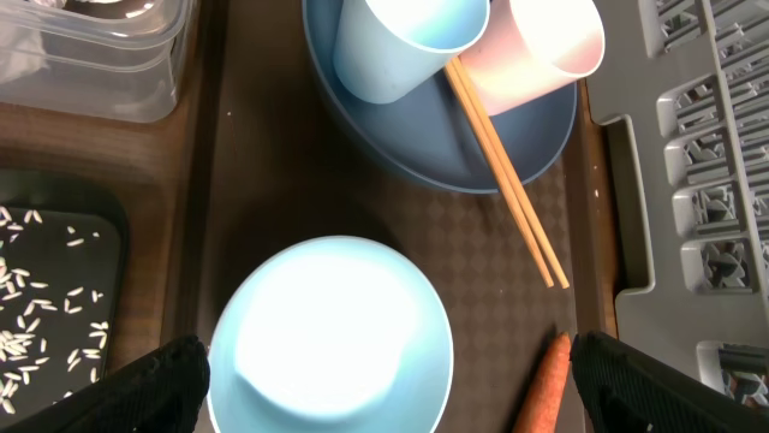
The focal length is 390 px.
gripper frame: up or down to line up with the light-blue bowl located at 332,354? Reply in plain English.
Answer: For pointing at the light-blue bowl located at 332,354, the required vertical shift in the end effector's frame is down.
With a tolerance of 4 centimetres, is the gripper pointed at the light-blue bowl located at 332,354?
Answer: no
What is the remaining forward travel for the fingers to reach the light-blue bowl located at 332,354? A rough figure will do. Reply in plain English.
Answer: The approach depth from the fingertips to the light-blue bowl located at 332,354 is about 10 centimetres.
